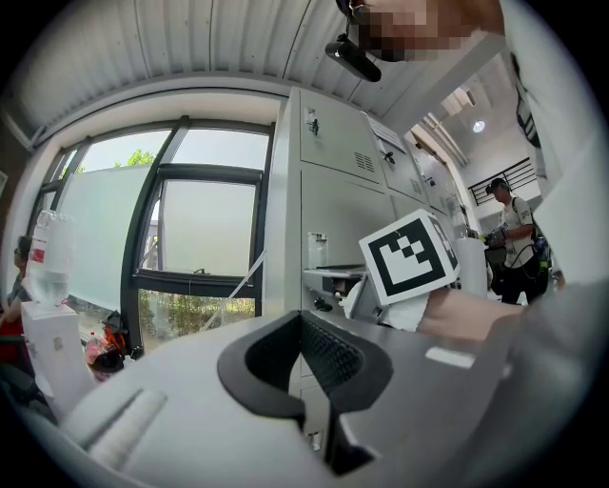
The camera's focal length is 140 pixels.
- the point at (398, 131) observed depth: 1267 mm.
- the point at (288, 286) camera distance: 234 mm.
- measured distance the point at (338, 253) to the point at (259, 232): 797 mm.
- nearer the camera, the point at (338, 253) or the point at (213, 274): The point at (338, 253).
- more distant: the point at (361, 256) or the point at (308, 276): The point at (361, 256).
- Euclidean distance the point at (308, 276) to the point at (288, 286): 43 mm.
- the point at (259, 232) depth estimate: 977 mm.
